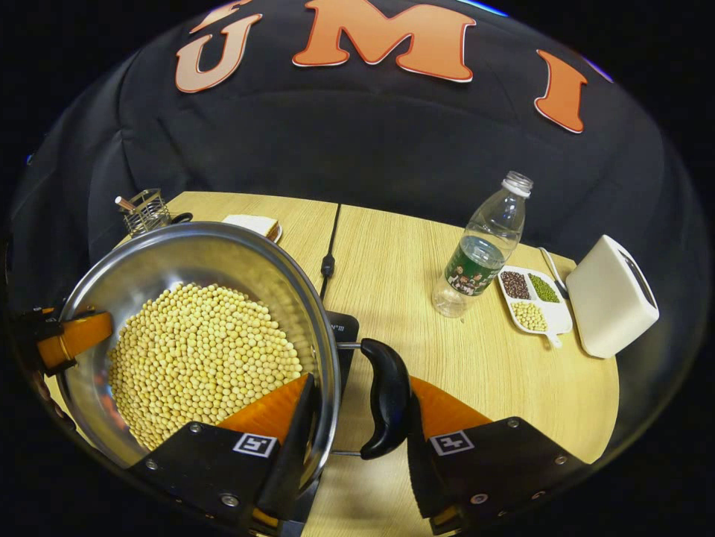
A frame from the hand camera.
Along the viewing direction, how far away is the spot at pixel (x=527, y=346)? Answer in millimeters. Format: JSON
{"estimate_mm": 275}
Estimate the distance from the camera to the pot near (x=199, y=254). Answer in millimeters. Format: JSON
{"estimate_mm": 184}
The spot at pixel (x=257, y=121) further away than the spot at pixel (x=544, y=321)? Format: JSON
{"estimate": true}
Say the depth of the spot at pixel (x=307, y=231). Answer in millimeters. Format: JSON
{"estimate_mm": 404}
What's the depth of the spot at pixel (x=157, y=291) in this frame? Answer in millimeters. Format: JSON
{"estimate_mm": 185}
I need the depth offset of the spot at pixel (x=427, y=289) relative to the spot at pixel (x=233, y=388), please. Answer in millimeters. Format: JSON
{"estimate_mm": 193}
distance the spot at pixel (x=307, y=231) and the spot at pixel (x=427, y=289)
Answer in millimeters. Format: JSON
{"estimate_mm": 229}
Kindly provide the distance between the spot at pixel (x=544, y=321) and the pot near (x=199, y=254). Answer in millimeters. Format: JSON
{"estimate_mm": 489}
